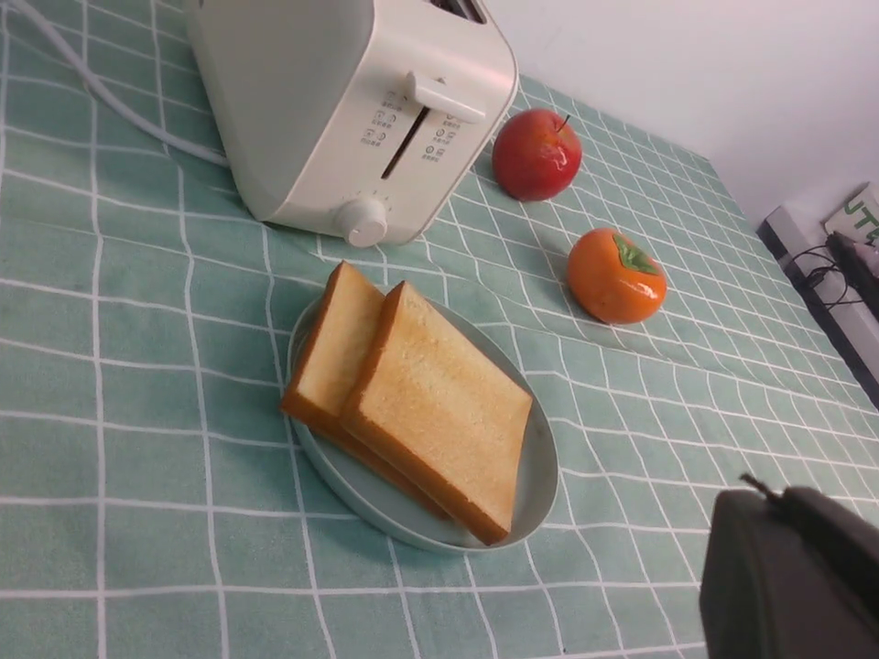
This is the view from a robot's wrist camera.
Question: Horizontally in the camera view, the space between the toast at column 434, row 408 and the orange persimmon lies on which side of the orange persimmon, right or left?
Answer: left

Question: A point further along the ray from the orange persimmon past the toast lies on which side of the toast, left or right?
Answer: left

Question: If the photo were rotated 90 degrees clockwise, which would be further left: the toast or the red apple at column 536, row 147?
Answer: the toast

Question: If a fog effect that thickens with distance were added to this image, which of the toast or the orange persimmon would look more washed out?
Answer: the orange persimmon

